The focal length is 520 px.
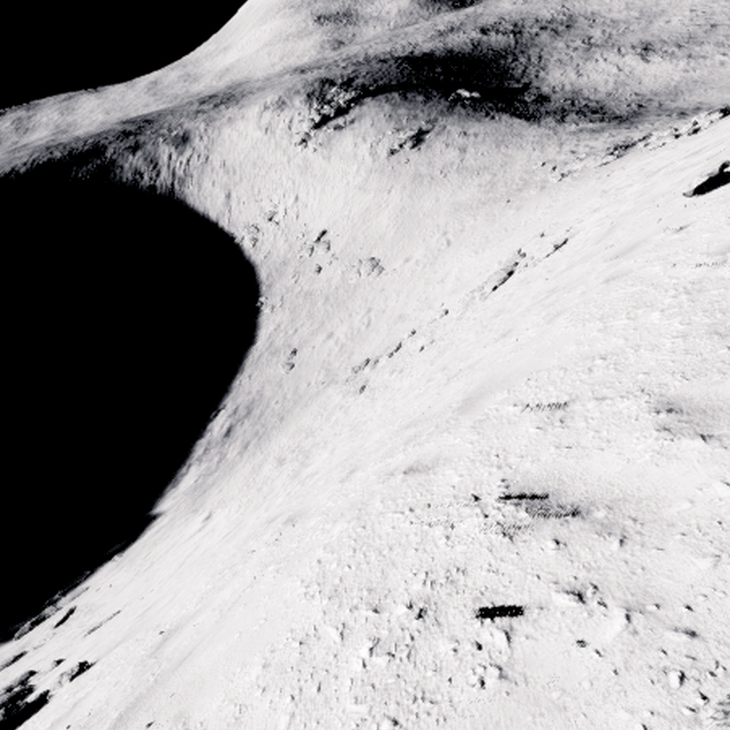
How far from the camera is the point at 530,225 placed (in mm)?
27209

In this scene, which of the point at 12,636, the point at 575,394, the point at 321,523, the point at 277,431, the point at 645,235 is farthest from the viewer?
the point at 277,431

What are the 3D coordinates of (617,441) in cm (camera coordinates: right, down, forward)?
(166, 48, 362)

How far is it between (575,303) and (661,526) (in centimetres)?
504

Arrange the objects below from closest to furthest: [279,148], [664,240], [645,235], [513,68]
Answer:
[664,240], [645,235], [279,148], [513,68]

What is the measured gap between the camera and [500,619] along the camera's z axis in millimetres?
2771

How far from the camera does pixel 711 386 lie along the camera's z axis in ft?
11.9

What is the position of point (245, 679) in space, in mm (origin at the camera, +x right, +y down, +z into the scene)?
(-756, 1918, 3408)

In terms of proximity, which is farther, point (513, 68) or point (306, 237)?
point (513, 68)

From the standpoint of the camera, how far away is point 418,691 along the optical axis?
8.65ft

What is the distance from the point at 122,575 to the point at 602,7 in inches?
3744

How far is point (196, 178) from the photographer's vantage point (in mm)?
62031

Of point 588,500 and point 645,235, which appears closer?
point 588,500

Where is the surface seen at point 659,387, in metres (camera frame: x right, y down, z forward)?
(2.13, 0.14, 3.95)

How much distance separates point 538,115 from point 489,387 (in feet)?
171

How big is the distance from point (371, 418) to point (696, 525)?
12627 mm

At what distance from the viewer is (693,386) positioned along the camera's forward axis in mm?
3737

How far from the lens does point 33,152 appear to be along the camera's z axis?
234 ft

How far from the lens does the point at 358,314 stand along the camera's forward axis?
120 ft

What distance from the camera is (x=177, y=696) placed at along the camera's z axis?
11.8 ft

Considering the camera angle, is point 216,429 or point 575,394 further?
point 216,429

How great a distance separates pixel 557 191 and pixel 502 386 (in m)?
27.6

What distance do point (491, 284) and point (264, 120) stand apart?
5307 cm
